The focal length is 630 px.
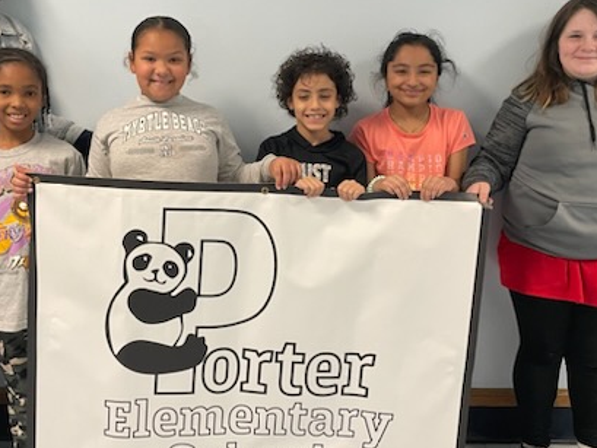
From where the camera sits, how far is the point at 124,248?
4.80 feet

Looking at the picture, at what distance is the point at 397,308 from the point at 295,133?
509 millimetres

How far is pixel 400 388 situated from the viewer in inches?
63.1

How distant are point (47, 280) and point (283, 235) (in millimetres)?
571

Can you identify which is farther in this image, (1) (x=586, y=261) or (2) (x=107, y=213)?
(1) (x=586, y=261)

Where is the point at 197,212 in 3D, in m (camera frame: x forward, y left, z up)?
(1.45, 0.23, 0.03)

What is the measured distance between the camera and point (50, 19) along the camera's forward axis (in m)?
1.73

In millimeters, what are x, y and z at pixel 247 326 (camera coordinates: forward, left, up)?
(1527, 123, -242)

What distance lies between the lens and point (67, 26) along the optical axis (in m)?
1.74

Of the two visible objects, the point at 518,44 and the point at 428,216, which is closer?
the point at 428,216

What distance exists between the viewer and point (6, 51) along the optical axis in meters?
1.47

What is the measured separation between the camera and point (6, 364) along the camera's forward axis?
1.61m

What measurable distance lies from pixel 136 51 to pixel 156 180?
32 cm

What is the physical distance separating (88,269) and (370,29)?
39.9 inches

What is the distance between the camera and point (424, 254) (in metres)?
1.52

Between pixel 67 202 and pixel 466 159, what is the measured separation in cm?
106

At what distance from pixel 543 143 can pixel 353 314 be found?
68cm

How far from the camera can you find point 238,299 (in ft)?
4.95

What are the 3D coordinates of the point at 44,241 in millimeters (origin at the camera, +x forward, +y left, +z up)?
(1455, 595, -42)

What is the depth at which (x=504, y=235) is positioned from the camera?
6.21ft

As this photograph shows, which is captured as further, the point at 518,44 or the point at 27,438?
the point at 518,44
